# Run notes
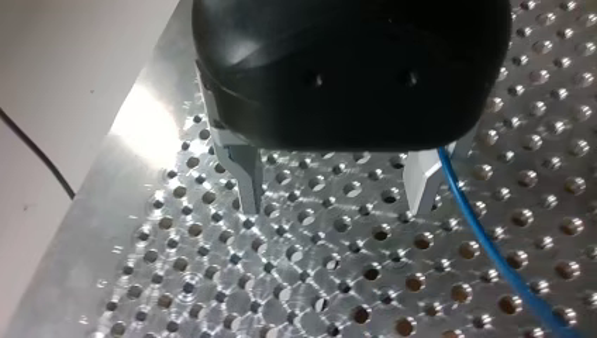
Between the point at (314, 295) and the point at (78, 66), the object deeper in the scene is the point at (78, 66).
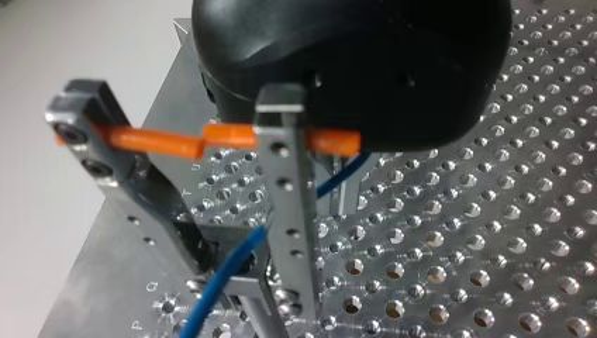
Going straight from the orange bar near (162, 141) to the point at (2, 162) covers 12.3 inches.
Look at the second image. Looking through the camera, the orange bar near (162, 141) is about 2.2 inches away.
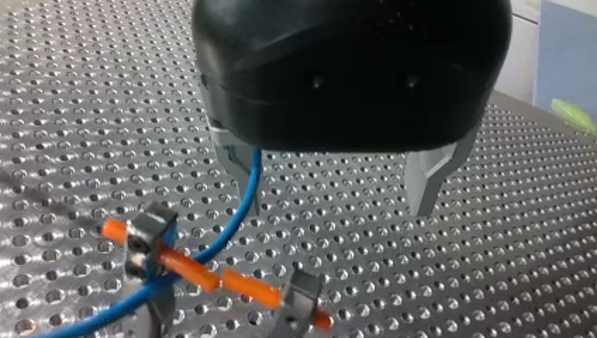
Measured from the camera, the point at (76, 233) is 10.4 inches away.
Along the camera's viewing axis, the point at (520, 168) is 19.3 inches out.
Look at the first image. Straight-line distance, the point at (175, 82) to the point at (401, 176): 6.6 inches.
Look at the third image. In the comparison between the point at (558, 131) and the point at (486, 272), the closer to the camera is the point at (486, 272).
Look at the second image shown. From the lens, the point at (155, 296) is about 8.6 inches away.
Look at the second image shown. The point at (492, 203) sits 9.1 inches from the camera.
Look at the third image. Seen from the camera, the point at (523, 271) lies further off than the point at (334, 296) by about 2.8 inches.
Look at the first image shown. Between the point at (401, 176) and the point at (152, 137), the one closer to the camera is the point at (401, 176).
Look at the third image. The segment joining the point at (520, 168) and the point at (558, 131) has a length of 6.9 inches.
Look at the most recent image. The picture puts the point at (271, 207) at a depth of 12.8 inches.
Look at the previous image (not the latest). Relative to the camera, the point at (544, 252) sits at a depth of 8.4 inches.
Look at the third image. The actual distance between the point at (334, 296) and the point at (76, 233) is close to 6.5 inches.
